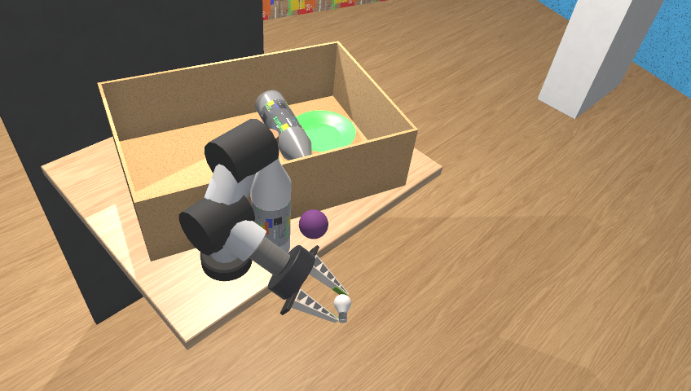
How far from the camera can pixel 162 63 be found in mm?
1480

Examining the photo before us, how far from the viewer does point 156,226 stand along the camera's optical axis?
1.014 meters

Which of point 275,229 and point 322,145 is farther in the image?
point 322,145

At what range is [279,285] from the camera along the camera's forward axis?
80.5 centimetres

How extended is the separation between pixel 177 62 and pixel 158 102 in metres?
0.272

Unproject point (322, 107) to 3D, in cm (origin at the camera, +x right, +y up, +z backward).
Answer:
(-6.4, 24.5, -148.3)

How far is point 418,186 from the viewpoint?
1.315 meters

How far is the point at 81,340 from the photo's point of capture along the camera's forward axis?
1849 mm

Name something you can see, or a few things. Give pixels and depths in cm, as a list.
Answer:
- bottle (273, 202): 97.8 cm
- ball (313, 224): 110.5 cm
- plate (327, 129): 140.7 cm

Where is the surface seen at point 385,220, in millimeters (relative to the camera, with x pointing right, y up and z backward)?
(175, -110, -2369)

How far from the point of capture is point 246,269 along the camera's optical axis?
1061mm

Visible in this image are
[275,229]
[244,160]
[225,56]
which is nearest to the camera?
[244,160]

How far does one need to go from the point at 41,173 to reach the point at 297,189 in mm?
753

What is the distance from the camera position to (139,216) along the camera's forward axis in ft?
3.210

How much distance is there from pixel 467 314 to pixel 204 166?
123.9cm

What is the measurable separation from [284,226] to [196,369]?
100.9 cm

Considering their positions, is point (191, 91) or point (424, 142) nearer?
point (191, 91)

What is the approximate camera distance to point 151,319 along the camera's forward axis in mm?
1927
